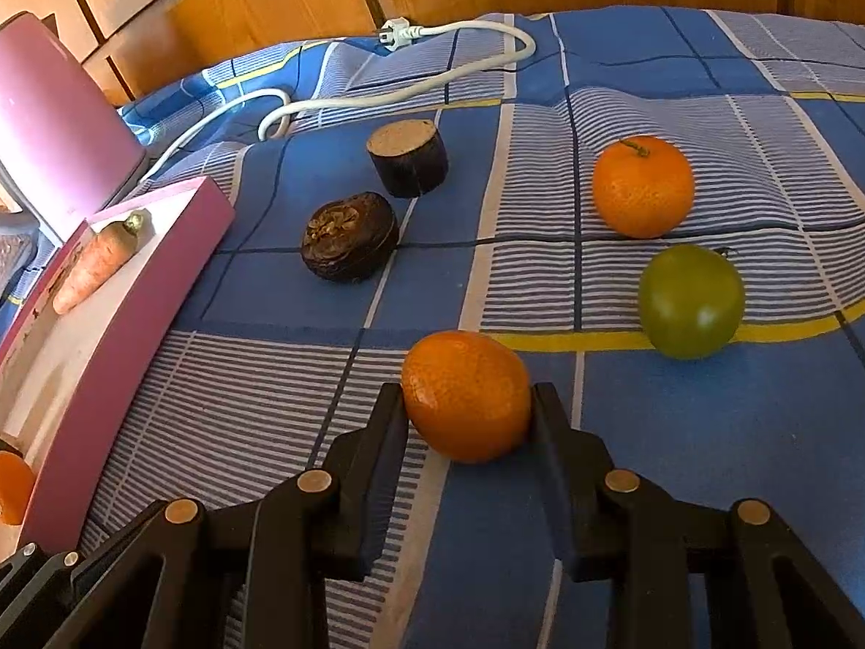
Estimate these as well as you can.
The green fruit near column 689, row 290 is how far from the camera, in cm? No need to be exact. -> 11 centimeters.
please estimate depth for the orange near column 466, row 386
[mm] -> 107 millimeters.
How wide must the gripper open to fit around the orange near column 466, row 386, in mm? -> 32 millimeters.
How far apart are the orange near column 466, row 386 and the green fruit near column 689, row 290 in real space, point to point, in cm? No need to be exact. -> 7 centimeters.
